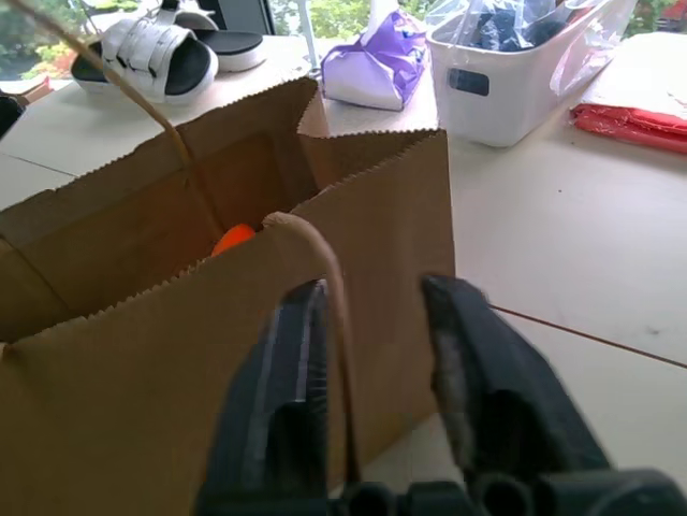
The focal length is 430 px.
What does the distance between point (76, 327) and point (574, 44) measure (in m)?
0.438

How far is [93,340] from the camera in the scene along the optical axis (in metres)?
0.118

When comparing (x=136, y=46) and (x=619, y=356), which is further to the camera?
(x=136, y=46)

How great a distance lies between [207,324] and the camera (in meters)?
0.118

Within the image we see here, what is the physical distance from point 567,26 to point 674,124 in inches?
4.80

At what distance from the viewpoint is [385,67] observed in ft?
1.496

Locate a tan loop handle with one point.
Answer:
(334, 291)

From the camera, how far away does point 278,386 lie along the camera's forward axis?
0.066 meters

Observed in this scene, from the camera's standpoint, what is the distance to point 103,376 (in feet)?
0.412

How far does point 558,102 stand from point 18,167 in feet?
2.185

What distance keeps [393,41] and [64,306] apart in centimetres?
42.3

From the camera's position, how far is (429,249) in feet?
0.510

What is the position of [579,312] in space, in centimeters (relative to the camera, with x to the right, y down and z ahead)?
(15.4, 3.5, 26.8)

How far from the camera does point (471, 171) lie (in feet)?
1.256

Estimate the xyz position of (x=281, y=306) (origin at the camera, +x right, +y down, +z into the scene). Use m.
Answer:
(-0.011, 0.010, 0.085)

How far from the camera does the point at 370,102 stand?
0.485 m

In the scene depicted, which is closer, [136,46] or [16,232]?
[16,232]

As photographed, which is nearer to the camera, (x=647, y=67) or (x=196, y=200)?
(x=196, y=200)
